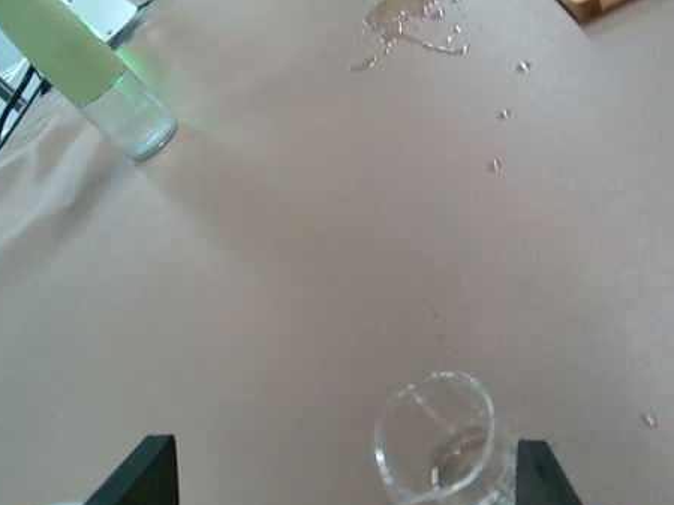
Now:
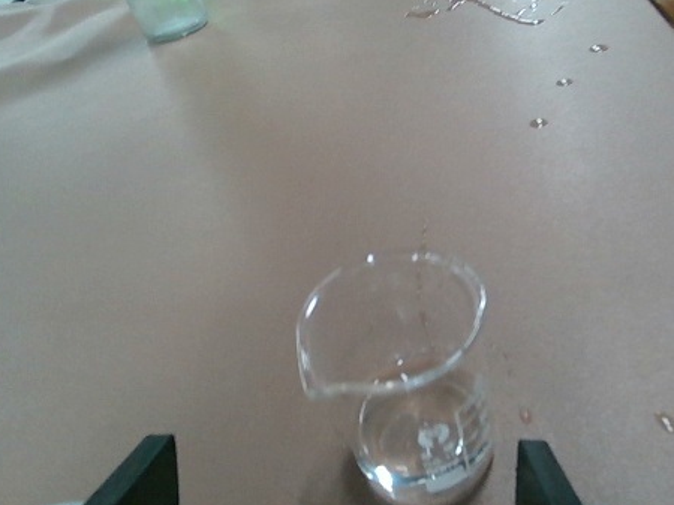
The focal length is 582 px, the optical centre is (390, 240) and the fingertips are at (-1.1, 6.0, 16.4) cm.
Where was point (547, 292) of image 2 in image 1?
[539, 332]
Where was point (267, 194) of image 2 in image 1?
[297, 296]
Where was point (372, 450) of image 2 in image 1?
out of view
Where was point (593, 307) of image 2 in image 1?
[576, 337]
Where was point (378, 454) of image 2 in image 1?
out of view
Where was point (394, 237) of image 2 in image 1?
[411, 311]
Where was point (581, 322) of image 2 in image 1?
[571, 353]
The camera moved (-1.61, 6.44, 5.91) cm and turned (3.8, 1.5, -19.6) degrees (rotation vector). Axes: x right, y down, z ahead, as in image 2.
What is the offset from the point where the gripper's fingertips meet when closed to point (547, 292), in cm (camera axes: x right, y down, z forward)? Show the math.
Match in image 1: (539, 332)
Lens distortion: small
Without the rotation = (539, 332) rotated by (-3.8, -1.5, 19.6) degrees = (479, 413)
Disparity in y = 413 - 292 = 121 px
Pixels from centre = 413 - 240 = 173 px
Depth = (focal length * move down - pixels from centre * move ahead) / disparity = (582 * 6.44 - 173 * 5.91) / 121 = (3748.08 - 1022.43) / 121 = 2725.65 / 121 = 22.5 cm
Right of the camera = (x - centre x) * depth / focal length = (547 - 390) * 22.5 / 582 = 6.1 cm
Down from the camera = (y - centre y) * depth / focal length = (292 - 240) * 22.5 / 582 = 2.0 cm
From the fingertips = (right, down, depth) - fingertips = (6.1, 2.0, 22.5) - (-1.1, 6.0, 16.4) = (7.2, -4.0, 6.1) cm
Would the fingertips close on that exact spot? no
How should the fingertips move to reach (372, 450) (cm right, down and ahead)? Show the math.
Match in image 1: out of view, so can't triangulate
Depth by eye ~ 17.6 cm
Right of the camera = (x - centre x) * depth / focal length = (372 - 390) * 17.6 / 582 = -0.5 cm
Down from the camera = (y - centre y) * depth / focal length = (450 - 240) * 17.6 / 582 = 6.4 cm
From the fingertips = (right, down, depth) - fingertips = (-0.5, 6.4, 17.6) - (-1.1, 6.0, 16.4) = (0.6, 0.4, 1.2) cm
Would the fingertips close on that exact spot? maybe
